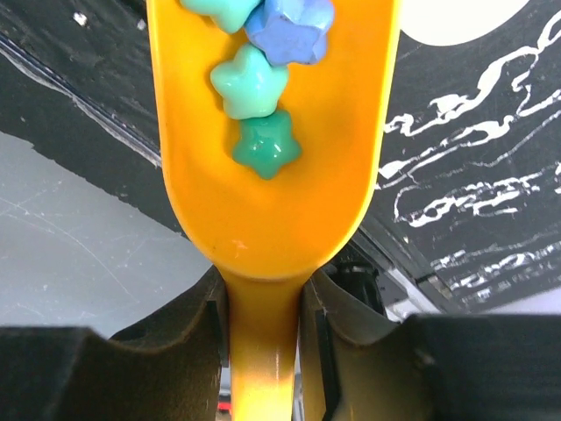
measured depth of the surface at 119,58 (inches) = 8
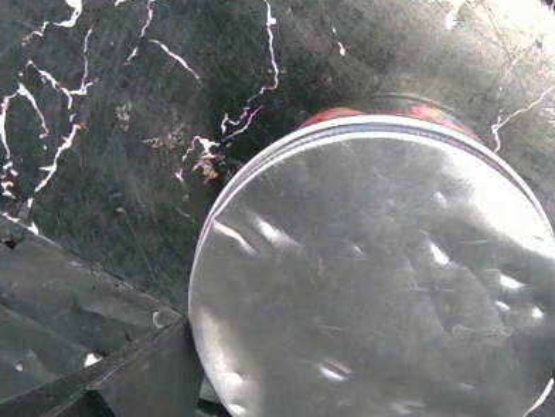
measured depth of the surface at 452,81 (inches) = 7
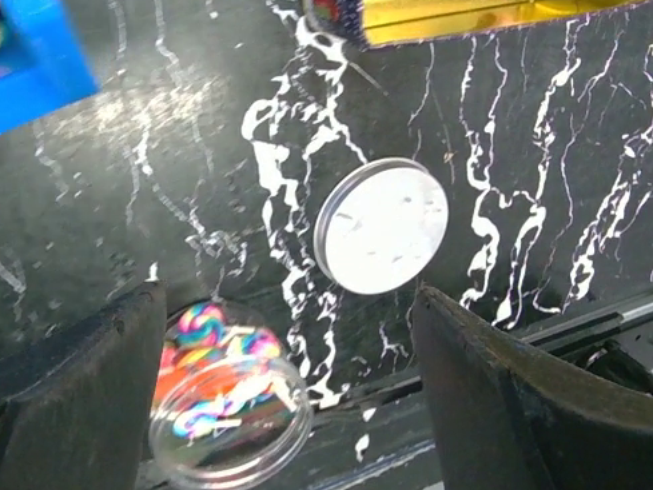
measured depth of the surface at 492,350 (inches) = 4
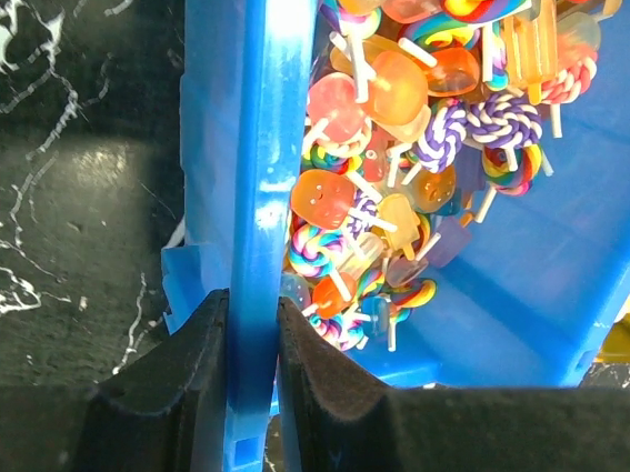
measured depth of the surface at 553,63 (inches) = 7
